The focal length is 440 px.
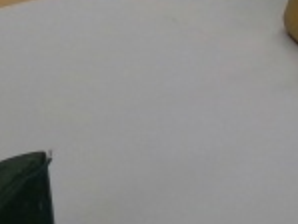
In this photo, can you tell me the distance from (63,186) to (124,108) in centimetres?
7.2

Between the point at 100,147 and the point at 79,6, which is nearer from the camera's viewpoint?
the point at 100,147

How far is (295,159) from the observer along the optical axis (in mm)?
247

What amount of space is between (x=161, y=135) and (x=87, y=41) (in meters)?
0.126

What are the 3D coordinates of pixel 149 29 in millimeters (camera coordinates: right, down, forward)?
(1, -68, 367)

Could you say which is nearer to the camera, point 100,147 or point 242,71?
point 100,147

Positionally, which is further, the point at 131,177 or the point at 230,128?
the point at 230,128

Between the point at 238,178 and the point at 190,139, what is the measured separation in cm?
4.2

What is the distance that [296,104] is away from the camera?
28.4 centimetres

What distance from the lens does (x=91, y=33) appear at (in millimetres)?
366

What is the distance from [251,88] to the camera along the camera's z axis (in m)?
0.301

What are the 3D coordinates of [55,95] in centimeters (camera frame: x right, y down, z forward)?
(-6.3, -1.1, 30.5)

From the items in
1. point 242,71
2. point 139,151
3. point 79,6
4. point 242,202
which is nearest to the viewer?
point 242,202

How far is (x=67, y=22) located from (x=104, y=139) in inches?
5.90

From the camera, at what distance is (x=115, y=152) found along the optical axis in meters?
0.259

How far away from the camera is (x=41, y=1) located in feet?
1.348

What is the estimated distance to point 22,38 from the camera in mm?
362

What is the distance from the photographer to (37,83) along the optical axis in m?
0.316

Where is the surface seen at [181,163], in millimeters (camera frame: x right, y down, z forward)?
(19, 30, 250)

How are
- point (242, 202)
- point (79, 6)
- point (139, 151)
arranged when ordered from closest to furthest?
1. point (242, 202)
2. point (139, 151)
3. point (79, 6)

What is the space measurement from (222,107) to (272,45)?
9.0 cm

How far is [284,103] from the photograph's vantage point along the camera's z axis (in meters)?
0.287
